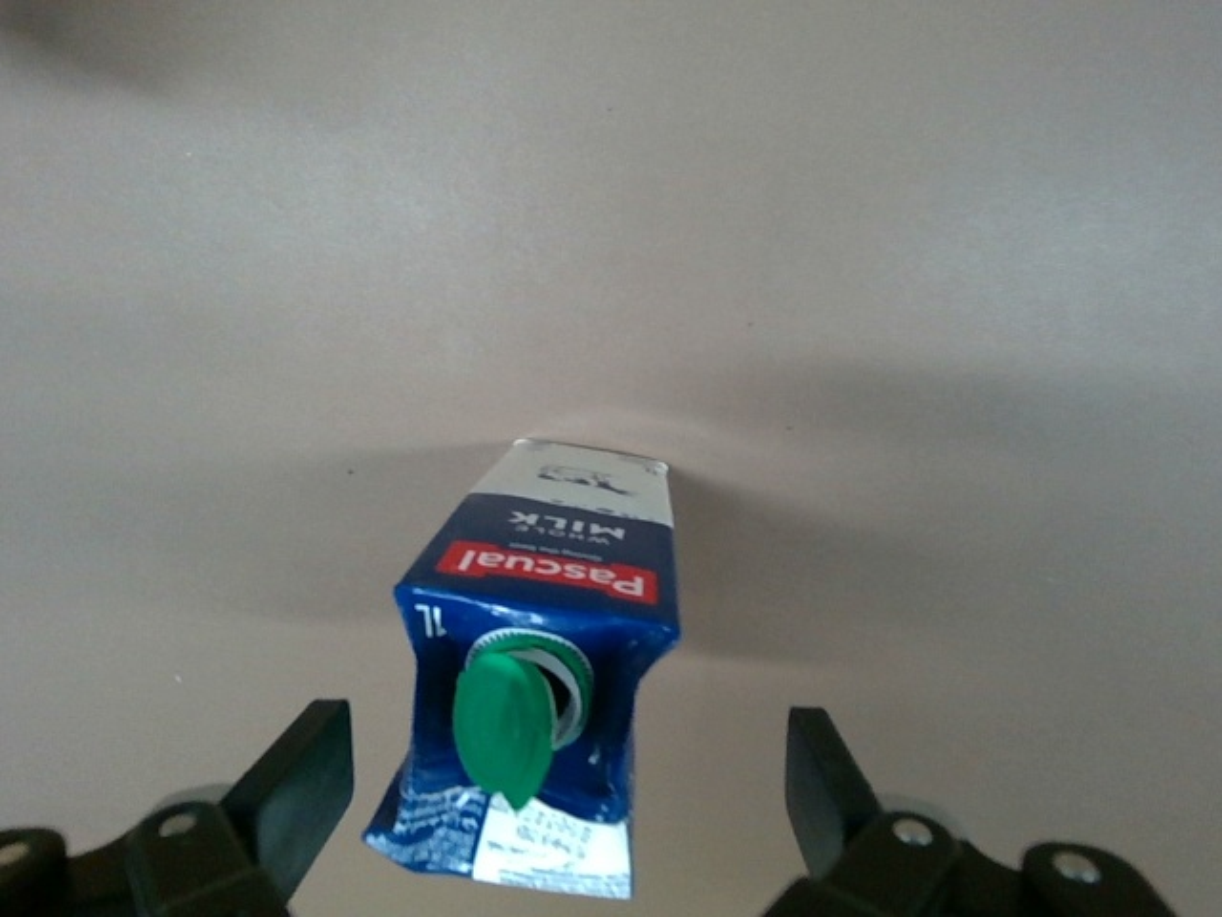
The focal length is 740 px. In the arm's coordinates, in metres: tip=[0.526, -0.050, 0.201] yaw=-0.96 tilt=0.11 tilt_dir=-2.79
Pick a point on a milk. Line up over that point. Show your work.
Milk: pixel (545, 633)
Going straight down, the gripper lands at: (573, 729)
Offset right in the image ≈ -0.006 m
Offset up in the image ≈ 0.021 m
Image right, in the arm's axes = (cos(yaw), sin(yaw)) = (cos(-0.96), sin(-0.96)) = (0.574, -0.819)
Image up, in the arm's axes = (-sin(yaw), cos(yaw)) = (0.819, 0.574)
Move = offset right * image right + offset up * image up = -0.006 * (0.574, -0.819) + 0.021 * (0.819, 0.574) = (0.014, 0.017) m
Goal = tip + move = (0.526, -0.050) + (0.014, 0.017) = (0.540, -0.033) m
Length of the move = sqrt(0.014^2 + 0.017^2) = 0.022 m
Lined up to begin with (within 0.02 m)? 0.022 >= 0.02, so no
